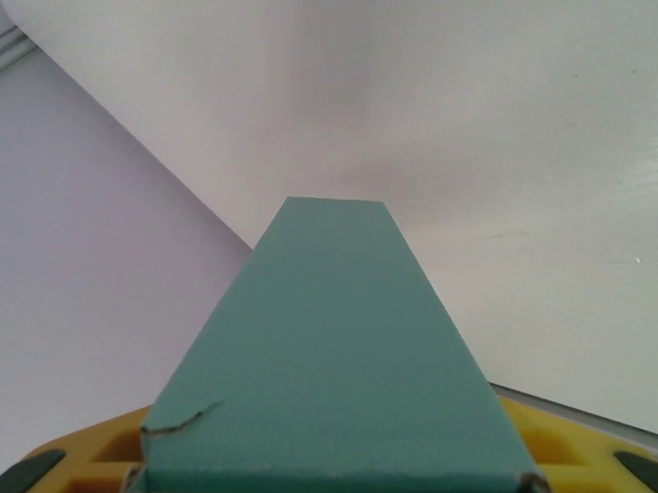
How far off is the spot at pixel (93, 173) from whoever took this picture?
Roughly 69.0 cm from the viewpoint.
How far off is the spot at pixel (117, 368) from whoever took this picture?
Roughly 67.4 cm from the viewpoint.
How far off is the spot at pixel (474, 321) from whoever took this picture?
Roughly 35.6 cm from the viewpoint.
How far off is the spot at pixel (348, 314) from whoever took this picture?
Roughly 7.6 cm from the viewpoint.
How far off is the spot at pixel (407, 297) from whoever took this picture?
Roughly 8.2 cm from the viewpoint.
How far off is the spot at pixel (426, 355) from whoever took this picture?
Roughly 6.6 cm from the viewpoint.
